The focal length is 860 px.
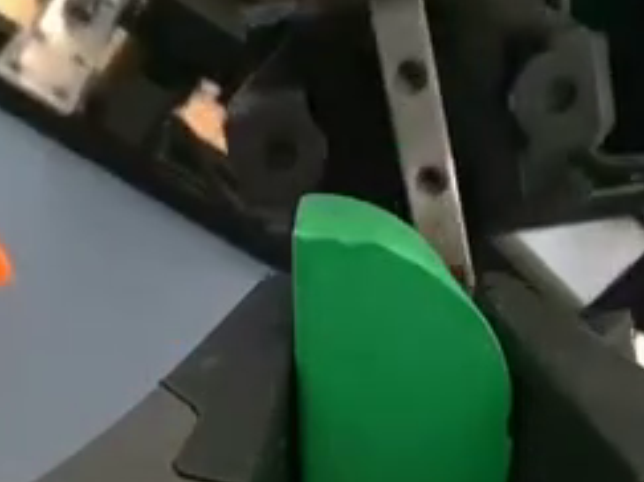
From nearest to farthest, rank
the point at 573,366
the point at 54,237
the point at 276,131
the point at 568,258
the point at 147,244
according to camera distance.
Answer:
the point at 573,366
the point at 276,131
the point at 54,237
the point at 147,244
the point at 568,258

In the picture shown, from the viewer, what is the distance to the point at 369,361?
0.09m

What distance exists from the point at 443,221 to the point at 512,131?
2.7 centimetres

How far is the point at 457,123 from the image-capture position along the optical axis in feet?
0.54

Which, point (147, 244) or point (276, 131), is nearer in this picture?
point (276, 131)

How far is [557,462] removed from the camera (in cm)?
7.5

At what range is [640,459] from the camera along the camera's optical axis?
64 mm

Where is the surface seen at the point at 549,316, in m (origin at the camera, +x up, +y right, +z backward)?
(-0.008, 0.025, -0.095)

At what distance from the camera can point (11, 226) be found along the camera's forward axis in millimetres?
432

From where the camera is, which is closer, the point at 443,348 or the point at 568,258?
the point at 443,348

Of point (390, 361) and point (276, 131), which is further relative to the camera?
point (276, 131)

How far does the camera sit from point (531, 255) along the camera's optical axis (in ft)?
2.31

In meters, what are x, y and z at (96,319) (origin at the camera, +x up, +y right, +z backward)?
(-0.038, -0.112, -0.426)

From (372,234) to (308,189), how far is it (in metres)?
0.09

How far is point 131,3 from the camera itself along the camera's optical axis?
1.669ft

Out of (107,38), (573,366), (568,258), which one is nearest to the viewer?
(573,366)

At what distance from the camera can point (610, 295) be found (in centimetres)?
61.2

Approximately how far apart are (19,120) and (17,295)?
14.1 cm

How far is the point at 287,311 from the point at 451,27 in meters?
0.09

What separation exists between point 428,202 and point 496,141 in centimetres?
2.3

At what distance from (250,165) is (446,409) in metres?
0.10

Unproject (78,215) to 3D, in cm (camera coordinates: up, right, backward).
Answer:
(1.4, -13.5, -47.2)

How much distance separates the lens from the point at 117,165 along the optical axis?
0.52 meters
